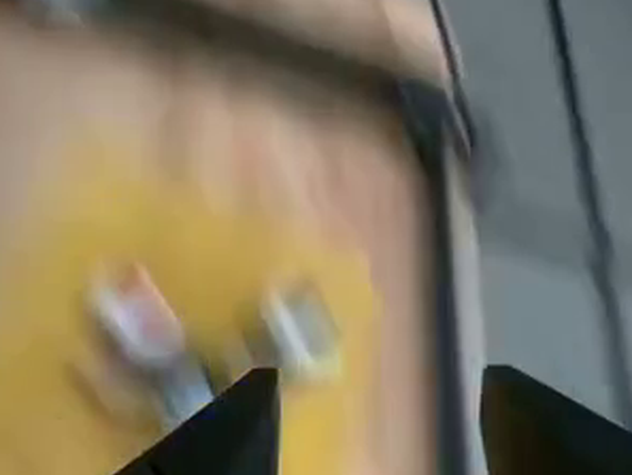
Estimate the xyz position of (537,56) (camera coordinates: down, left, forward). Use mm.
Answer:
(-583, -718, 2278)

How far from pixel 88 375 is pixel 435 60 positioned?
0.390m

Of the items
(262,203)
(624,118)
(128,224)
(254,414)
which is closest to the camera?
(254,414)

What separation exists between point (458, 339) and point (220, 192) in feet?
0.624

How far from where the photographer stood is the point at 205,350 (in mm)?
408

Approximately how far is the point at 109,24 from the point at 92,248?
0.176 metres

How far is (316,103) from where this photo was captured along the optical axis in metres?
0.543

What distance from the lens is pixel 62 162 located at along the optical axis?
1.414 ft

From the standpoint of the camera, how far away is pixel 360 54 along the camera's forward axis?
0.565 m

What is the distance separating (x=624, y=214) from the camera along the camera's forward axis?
207.7 cm

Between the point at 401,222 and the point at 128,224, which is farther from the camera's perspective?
the point at 401,222

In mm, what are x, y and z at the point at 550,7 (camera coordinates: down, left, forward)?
(-795, -814, 2449)

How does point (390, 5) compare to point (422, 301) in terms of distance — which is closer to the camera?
point (422, 301)

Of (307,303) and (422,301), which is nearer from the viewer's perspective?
(307,303)

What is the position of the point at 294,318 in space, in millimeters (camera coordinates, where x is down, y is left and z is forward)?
(52, 13, 444)

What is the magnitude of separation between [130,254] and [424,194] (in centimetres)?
23.7

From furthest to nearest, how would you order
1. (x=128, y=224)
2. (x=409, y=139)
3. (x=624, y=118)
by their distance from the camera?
(x=624, y=118), (x=409, y=139), (x=128, y=224)

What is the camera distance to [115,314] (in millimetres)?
398

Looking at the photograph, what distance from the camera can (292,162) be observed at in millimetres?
505

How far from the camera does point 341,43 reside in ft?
1.848

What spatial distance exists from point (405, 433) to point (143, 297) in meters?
0.185

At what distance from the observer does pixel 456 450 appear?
1.420 ft

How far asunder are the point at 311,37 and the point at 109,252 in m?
0.248
